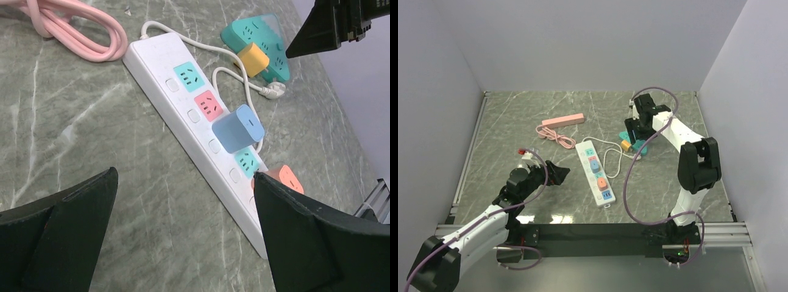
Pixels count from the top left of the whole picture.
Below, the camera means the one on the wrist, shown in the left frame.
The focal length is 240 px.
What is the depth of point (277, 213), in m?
0.107
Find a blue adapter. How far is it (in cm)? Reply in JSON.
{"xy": [239, 128], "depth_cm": 25.3}
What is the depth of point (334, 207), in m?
0.452
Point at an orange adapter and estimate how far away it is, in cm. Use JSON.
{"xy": [285, 177], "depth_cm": 26.3}
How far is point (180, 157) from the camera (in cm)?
27.7
